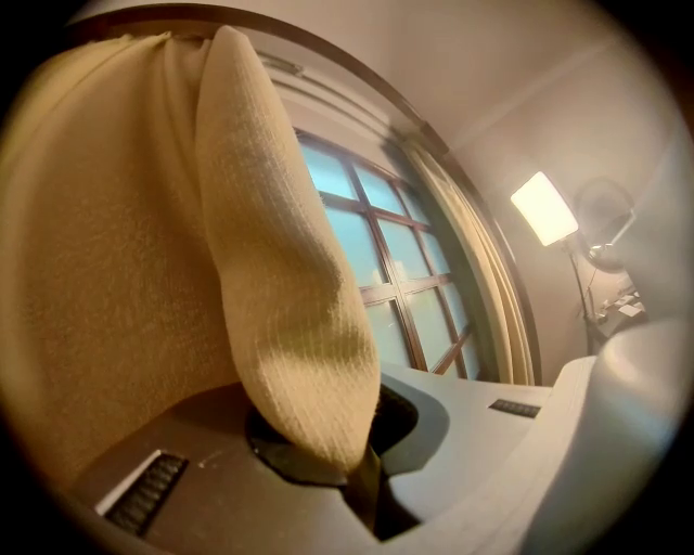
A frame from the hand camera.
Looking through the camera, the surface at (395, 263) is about 0.456 m away.
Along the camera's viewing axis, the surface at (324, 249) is 0.069 m out.
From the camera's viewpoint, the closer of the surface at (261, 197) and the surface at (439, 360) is the surface at (261, 197).
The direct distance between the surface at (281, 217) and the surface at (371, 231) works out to 0.411 m.
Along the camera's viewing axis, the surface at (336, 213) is 0.393 m out.
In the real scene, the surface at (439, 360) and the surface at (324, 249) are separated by 0.531 m, point to point.
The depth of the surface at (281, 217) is 0.064 m.
